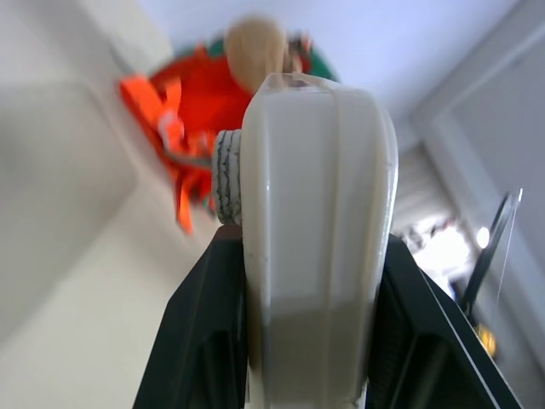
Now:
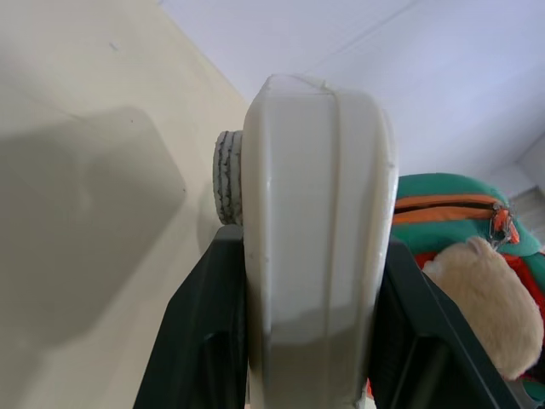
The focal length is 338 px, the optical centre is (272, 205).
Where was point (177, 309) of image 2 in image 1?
on the gripper
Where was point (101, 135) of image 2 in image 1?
out of view
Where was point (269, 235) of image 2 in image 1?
moved
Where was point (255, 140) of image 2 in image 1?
moved
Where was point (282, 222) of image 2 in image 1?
moved
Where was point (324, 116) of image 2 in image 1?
moved
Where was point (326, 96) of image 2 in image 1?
moved
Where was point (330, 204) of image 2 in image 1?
moved
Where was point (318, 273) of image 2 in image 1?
moved
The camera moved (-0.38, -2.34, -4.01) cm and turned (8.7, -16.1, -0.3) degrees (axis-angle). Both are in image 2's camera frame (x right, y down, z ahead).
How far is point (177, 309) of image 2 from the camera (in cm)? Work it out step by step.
Match in image 1: it moves with the camera, so can't triangulate
Depth ≈ 6.0 cm
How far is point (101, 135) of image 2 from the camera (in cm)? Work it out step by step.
Match in image 1: out of view, so can't triangulate
Depth ≈ 19.9 cm
